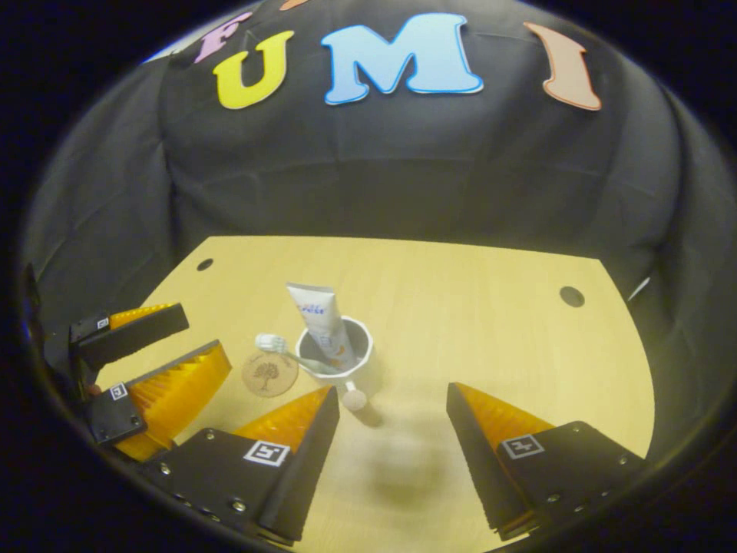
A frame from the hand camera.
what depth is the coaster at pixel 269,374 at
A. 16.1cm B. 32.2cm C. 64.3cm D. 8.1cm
B.
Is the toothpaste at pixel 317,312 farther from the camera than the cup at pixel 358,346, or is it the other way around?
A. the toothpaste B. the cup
B.
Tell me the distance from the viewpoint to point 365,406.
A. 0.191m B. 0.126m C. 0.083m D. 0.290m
A.
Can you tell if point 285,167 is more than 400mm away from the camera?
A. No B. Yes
B.
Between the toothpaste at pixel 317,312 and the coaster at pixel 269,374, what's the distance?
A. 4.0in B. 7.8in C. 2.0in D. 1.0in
B.
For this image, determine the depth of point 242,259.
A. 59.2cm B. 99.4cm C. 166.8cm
A.
